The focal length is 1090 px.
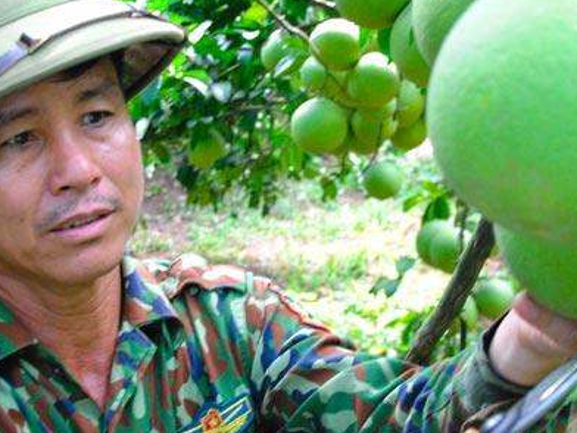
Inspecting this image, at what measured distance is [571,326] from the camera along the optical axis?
1237mm

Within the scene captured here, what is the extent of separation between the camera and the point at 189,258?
219 centimetres

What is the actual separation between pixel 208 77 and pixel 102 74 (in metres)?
1.88

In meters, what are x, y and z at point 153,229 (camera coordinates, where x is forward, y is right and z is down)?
(8.18, -1.01, 0.09)

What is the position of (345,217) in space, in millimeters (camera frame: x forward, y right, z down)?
(8568, 446, 5)

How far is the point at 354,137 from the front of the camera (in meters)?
3.14

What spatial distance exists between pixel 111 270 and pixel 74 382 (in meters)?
0.20

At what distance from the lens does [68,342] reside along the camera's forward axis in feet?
6.07

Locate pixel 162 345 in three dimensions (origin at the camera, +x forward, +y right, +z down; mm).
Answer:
(1925, -222, 227)

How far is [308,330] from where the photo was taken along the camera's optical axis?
77.4 inches

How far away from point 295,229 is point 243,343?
6.34m

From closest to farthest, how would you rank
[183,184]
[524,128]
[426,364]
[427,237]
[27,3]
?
[524,128] → [27,3] → [426,364] → [427,237] → [183,184]

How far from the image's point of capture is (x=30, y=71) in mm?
1580

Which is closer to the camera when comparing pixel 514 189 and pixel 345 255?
pixel 514 189

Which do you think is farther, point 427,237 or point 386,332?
point 386,332

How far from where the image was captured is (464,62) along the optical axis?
0.63 metres

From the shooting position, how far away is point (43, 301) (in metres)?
1.81

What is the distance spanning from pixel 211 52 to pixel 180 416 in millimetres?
2009

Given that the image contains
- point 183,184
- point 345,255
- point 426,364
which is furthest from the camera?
point 345,255

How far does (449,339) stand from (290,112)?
1042mm

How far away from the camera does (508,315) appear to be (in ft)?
4.42

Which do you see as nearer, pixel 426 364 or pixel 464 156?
pixel 464 156

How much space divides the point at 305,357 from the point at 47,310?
0.44 meters
